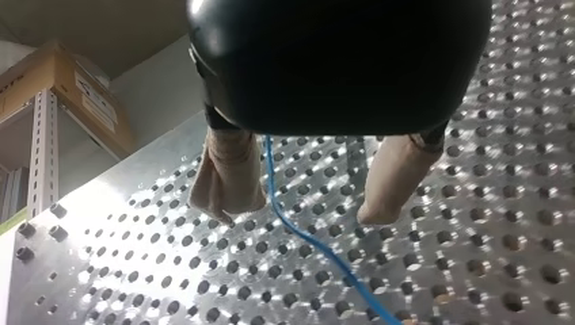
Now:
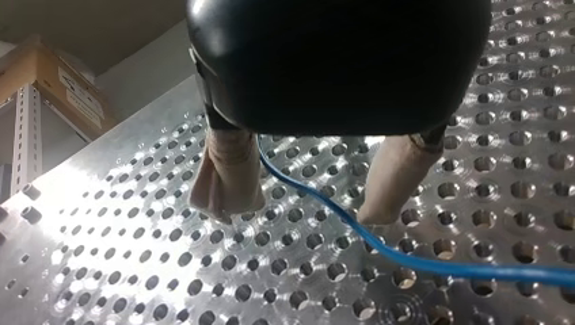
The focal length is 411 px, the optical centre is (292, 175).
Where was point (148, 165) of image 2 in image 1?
[169, 192]
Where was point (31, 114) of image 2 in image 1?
[49, 119]
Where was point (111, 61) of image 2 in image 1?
[126, 65]
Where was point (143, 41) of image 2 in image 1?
[157, 46]
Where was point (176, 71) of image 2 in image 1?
[189, 77]
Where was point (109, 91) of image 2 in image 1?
[122, 95]
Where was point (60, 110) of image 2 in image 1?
[76, 115]
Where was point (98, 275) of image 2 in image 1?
[122, 296]
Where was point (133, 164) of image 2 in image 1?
[155, 190]
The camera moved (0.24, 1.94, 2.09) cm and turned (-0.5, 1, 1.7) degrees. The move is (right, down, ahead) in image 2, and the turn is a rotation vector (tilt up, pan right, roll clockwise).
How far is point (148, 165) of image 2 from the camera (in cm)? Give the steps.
Match in image 1: (169, 192)
Lens distortion: small
Without the rotation = (169, 192) rotated by (0.5, -1, -1.7) degrees = (162, 192)
Parallax in y = 192 - 165 = 27 px
Pixels from centre = 192 - 175 = 17 px
Depth = (focal length * move down - pixels from centre * move ahead) / parallax = (411 * 1.94 - 17 * 2.09) / 27 = (797.34 - 35.53) / 27 = 761.81 / 27 = 28.2 cm
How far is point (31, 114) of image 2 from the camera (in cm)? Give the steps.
Match in image 1: (49, 119)
Lens distortion: small
Without the rotation = (49, 119) rotated by (0.5, -1, -1.7) degrees = (37, 122)
Parallax in y = 122 - 114 = 8 px, too small to triangulate
Depth by eye ~ 108.8 cm
